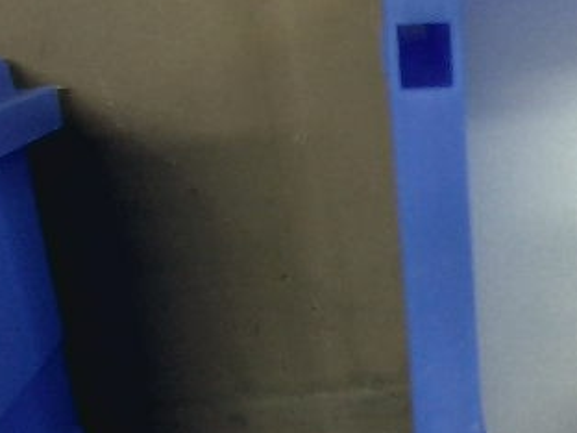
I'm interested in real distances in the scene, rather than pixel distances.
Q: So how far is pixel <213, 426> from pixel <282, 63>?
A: Approx. 12.7cm
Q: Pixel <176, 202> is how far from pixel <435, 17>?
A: Approx. 16.8cm
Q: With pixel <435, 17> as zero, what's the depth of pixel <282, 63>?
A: Approx. 13.9cm
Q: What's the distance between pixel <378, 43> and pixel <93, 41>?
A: Approx. 8.7cm
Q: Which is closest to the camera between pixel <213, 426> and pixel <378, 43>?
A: Pixel <378, 43>
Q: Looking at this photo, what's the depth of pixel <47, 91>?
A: Approx. 26.5cm
